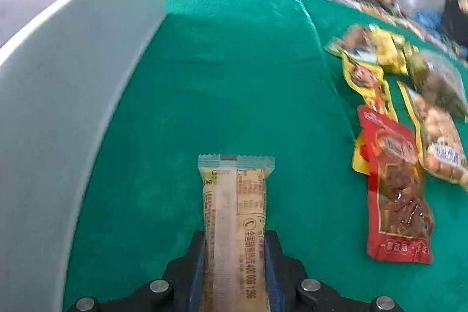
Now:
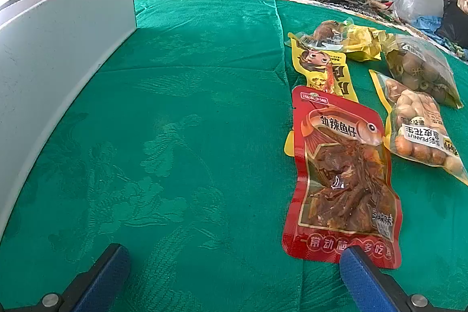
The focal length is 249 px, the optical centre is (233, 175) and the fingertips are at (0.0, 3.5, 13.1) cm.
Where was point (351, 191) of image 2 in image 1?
[410, 205]
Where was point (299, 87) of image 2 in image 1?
[362, 107]
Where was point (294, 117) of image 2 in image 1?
[361, 135]
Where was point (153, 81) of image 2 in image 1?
[209, 82]
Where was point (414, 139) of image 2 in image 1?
[441, 158]
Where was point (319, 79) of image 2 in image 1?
[368, 96]
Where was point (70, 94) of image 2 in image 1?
[117, 88]
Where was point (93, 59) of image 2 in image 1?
[133, 49]
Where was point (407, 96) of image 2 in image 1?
[434, 116]
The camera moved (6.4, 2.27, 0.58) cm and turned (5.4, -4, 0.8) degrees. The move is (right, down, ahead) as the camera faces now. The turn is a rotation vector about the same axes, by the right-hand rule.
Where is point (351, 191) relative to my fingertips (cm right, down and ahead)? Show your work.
Same point in image 1: (410, 205)
Lens distortion: too large to triangulate
Depth by eye ≈ 12.1 cm
Right of the camera ≈ 6.3 cm
Down from the camera ≈ 0.8 cm
From the fingertips = (right, down, depth) − fingertips = (6.3, 0.8, 12.1) − (0.0, 3.5, 13.1) = (6.3, -2.7, -1.0) cm
Between the fingers? no
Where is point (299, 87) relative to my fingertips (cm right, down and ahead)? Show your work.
Same point in image 1: (362, 107)
Lens distortion: too large to triangulate
Depth by eye ≈ 15.6 cm
Right of the camera ≈ 4.4 cm
Down from the camera ≈ -5.9 cm
From the fingertips = (right, down, depth) − fingertips = (4.4, -5.9, 15.6) − (0.0, 3.5, 13.1) = (4.4, -9.4, 2.5) cm
Between the fingers? no
